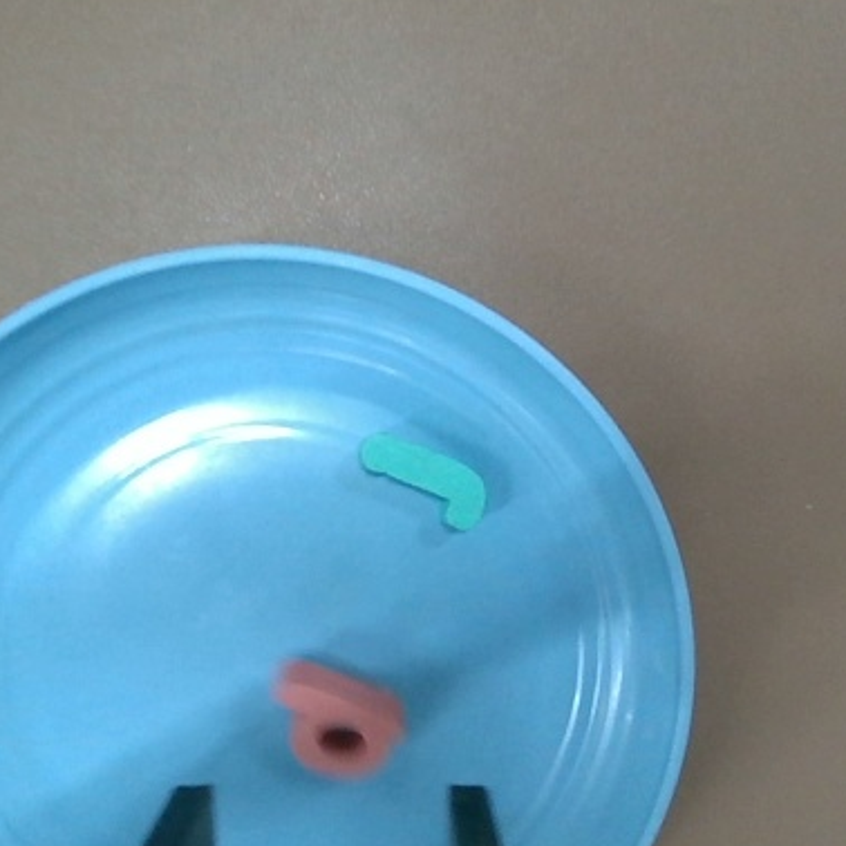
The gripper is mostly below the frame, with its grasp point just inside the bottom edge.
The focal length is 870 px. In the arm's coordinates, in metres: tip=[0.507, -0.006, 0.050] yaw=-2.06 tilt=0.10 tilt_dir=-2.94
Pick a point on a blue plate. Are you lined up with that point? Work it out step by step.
Blue plate: at (124, 511)
Going straight down, the gripper lands at: (328, 731)
Gap right in the picture ≈ -0.048 m
Gap up in the picture ≈ 0.054 m
Picture right, in the arm's axes = (cos(yaw), sin(yaw)) = (cos(-2.06), sin(-2.06)) = (-0.470, -0.883)
Picture up, in the arm's axes = (-sin(yaw), cos(yaw)) = (0.883, -0.470)
Move = gap right × picture right + gap up × picture up = -0.048 × (-0.470, -0.883) + 0.054 × (0.883, -0.470) = (0.070, 0.017) m
Goal = tip + move = (0.507, -0.006) + (0.070, 0.017) = (0.577, 0.011) m
Distance to move = √(0.070² + 0.017²) = 0.072 m
Lined up (within 0.02 m)? 0.072 ≥ 0.02, so no
